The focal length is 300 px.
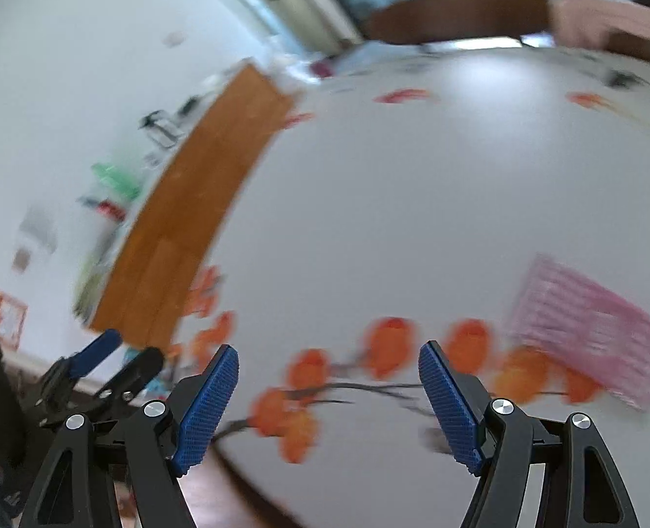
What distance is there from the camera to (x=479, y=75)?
15.45 inches

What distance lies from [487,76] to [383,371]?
1.605 feet

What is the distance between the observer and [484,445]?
0.211 ft

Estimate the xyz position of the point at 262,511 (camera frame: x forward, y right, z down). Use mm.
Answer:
(268, -78, 300)

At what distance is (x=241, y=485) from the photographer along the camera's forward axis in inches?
11.74

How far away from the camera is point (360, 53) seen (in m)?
2.261

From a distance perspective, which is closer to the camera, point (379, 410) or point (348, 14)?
point (379, 410)

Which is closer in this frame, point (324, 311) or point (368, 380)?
point (368, 380)

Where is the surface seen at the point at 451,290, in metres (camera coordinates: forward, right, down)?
(0.280, 0.126, 0.026)

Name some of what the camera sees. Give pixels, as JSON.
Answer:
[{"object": "pink sheet", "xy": [593, 330]}]

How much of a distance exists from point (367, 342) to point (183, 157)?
1459mm

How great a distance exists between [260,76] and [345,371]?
1.895 meters

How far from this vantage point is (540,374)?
197 mm

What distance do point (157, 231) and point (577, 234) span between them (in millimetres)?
1553

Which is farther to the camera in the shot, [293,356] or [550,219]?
[293,356]

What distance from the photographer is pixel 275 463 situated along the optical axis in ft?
0.956

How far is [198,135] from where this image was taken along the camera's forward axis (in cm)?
140.2

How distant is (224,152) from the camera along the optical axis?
5.046 feet
